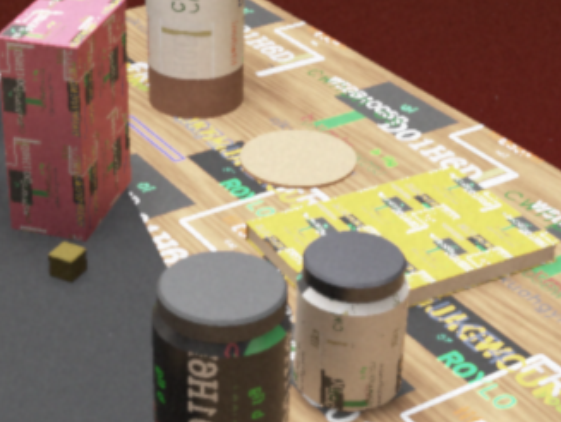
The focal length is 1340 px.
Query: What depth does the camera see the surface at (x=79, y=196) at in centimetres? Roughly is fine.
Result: 100
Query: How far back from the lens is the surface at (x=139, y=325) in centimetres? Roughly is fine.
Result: 93
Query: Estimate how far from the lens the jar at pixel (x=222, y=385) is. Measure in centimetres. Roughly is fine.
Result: 71
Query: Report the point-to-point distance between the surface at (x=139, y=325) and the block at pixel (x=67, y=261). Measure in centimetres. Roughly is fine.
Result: 8
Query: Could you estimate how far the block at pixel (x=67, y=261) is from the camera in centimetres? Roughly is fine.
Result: 96
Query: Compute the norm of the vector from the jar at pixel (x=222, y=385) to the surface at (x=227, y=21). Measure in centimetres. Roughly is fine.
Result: 52
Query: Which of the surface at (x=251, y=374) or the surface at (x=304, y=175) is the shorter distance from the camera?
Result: surface at (x=251, y=374)
